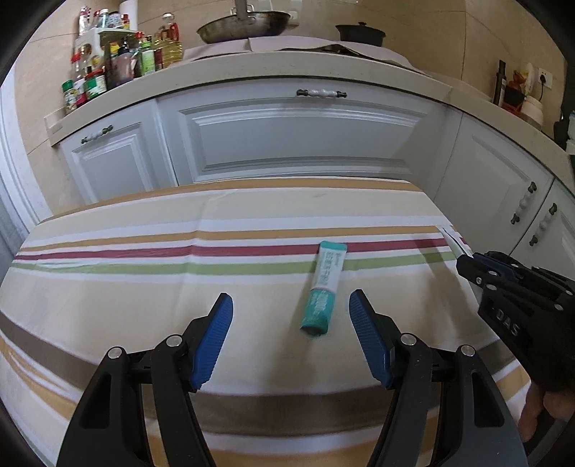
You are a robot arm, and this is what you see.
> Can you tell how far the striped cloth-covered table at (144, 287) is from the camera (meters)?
0.155m
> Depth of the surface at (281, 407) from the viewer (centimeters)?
10.1cm
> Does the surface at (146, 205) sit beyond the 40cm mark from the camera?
no
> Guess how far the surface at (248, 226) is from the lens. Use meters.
0.210m
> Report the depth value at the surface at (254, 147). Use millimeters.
517mm
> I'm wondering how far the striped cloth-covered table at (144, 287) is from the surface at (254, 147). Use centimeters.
45.8cm
